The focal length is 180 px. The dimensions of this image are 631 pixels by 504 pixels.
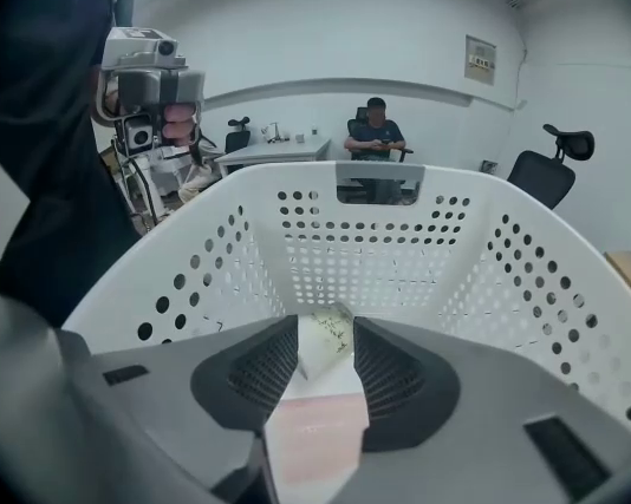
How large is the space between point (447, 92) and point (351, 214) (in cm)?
265.3

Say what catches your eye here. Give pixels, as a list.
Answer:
- pale cup (326, 339)

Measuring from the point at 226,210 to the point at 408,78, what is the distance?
8.185 ft

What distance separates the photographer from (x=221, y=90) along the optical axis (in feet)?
5.482

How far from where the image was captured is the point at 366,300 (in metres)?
0.237

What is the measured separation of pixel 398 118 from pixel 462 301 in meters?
2.412

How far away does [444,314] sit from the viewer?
0.211m

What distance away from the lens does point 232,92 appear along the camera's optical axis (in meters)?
1.729

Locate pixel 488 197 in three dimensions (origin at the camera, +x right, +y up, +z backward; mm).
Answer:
(168, 49, -125)

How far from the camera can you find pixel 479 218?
13.9cm

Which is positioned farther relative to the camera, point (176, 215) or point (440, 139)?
point (440, 139)

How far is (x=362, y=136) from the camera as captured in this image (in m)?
1.639

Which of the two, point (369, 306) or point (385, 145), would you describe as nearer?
point (369, 306)

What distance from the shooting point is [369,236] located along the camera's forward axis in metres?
0.180

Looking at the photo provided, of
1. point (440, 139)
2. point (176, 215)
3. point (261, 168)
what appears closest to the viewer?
point (176, 215)

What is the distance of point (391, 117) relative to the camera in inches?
67.03

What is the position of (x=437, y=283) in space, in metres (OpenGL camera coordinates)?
(0.160, -0.045, -0.206)

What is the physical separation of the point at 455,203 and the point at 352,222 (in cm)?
10.7
